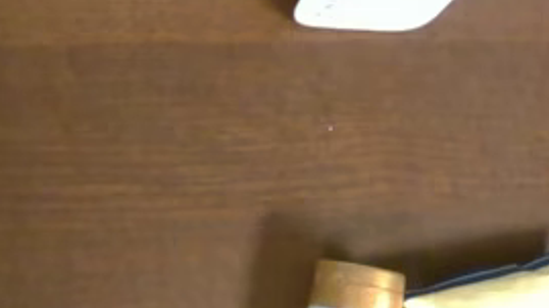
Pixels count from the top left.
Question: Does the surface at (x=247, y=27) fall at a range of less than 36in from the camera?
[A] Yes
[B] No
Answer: A

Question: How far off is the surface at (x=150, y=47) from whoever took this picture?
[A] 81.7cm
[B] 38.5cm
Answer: B

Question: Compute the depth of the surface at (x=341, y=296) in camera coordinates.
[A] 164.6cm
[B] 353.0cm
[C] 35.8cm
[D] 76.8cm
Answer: C

